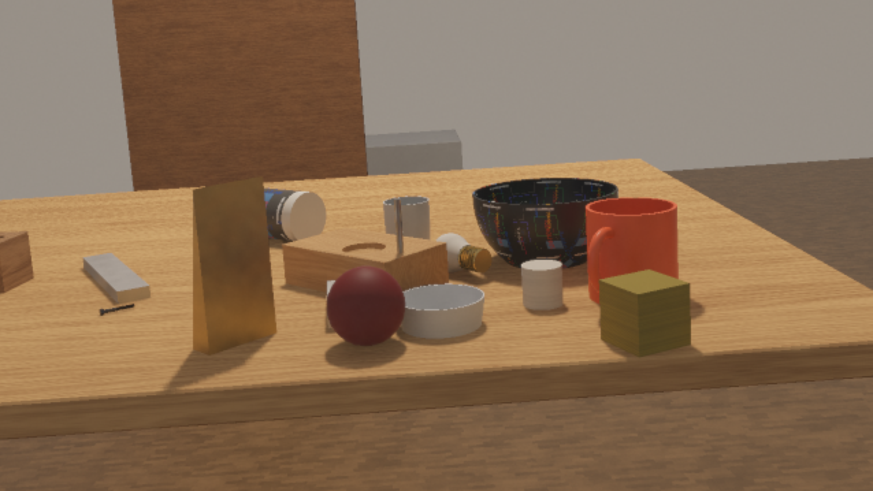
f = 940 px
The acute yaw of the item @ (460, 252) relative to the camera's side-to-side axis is 52°.
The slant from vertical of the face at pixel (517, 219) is 6°.
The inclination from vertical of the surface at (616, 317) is 0°.
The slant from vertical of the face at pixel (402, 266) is 1°.
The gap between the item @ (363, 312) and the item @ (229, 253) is 2.5 inches.
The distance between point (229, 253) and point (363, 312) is 5.2 inches.
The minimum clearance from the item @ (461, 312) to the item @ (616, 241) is 3.7 inches.
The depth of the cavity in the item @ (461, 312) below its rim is 0.9 inches.
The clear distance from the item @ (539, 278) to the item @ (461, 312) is 1.9 inches.
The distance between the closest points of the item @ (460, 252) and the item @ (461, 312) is 3.6 inches.
